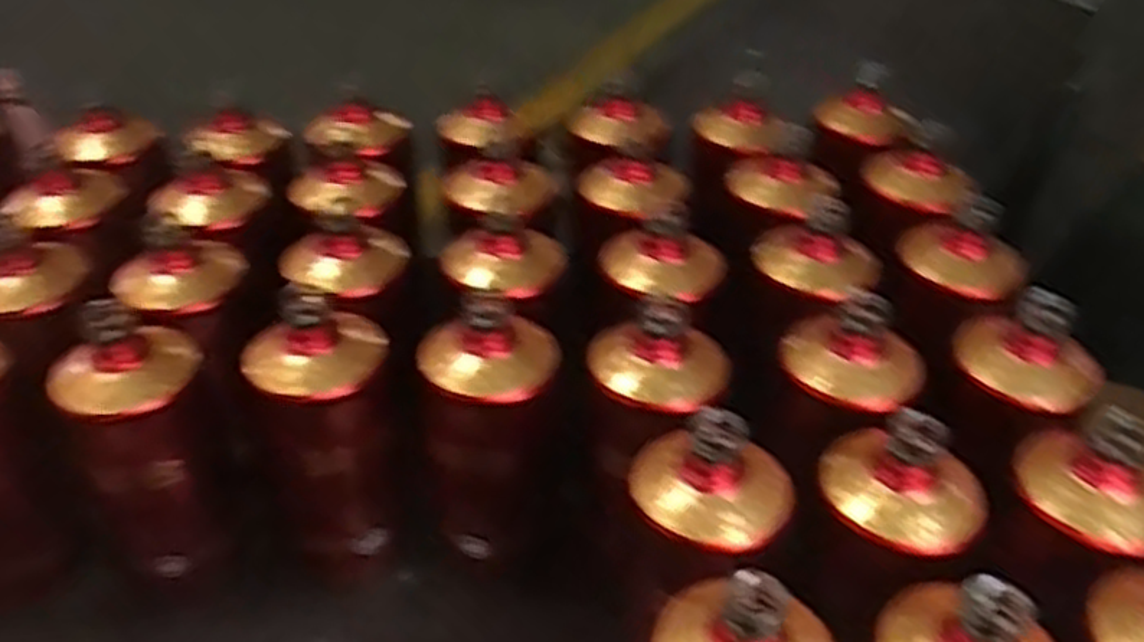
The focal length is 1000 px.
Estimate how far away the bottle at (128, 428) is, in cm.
58.8
